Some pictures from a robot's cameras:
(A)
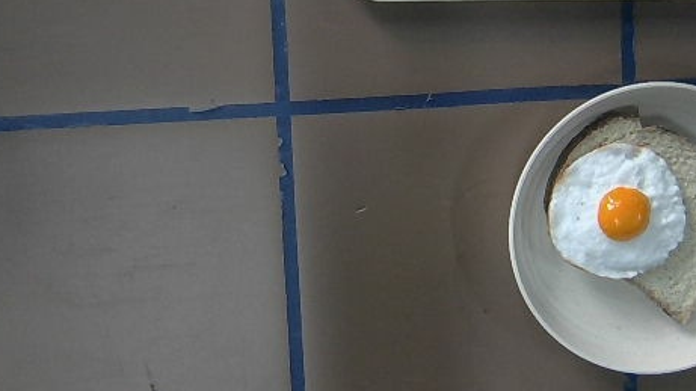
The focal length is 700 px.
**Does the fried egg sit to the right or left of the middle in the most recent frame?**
right

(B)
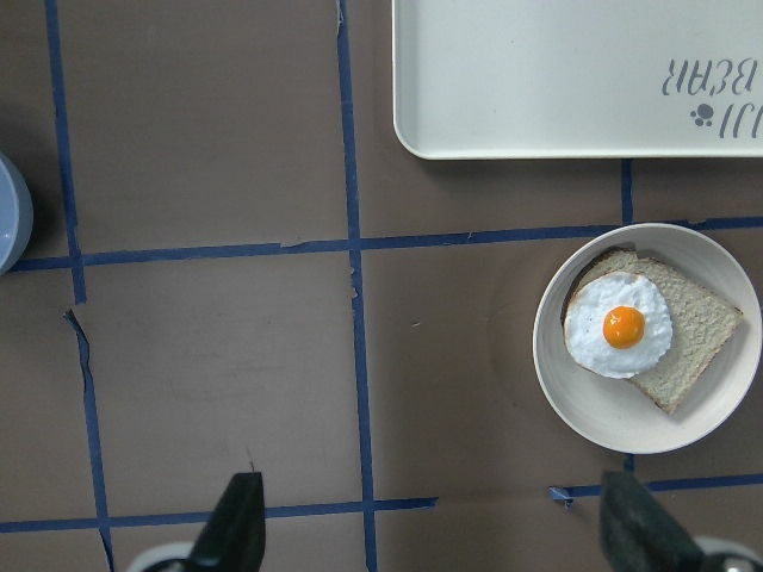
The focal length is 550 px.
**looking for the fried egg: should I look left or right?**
right

